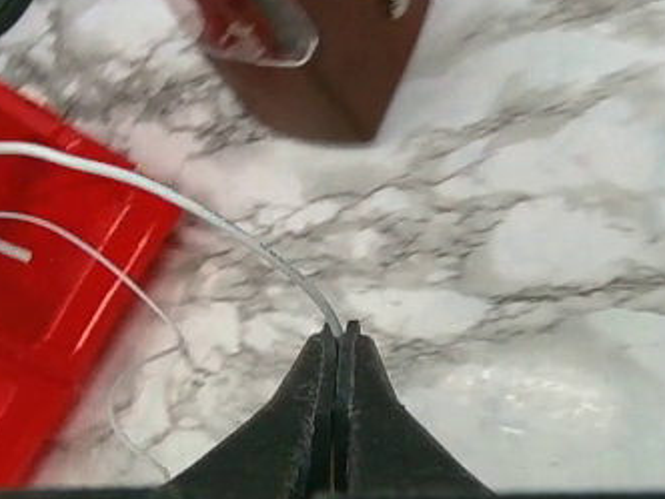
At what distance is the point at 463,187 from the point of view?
0.39 m

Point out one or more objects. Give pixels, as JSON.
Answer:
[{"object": "thin white wire", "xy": [53, 153]}]

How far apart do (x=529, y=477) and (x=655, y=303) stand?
0.09 metres

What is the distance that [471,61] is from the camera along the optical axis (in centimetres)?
41.4

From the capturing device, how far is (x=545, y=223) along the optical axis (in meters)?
0.37

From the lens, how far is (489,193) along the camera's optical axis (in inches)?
15.15

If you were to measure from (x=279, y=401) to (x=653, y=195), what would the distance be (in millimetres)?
286

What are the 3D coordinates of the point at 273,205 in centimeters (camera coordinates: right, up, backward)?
(-3.3, 2.5, -44.9)

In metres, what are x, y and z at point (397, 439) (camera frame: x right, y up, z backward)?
(0.008, -0.022, -0.092)

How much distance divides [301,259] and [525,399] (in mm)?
145

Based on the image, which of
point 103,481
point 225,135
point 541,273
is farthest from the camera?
point 225,135

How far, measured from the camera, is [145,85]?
0.54 metres

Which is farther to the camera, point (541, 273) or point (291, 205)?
point (291, 205)

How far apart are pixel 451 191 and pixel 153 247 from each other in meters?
0.17

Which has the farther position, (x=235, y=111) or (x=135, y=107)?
(x=135, y=107)

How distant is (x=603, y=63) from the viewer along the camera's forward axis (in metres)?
0.38

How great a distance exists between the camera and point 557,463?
0.33 metres

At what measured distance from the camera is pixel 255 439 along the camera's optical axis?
94 mm
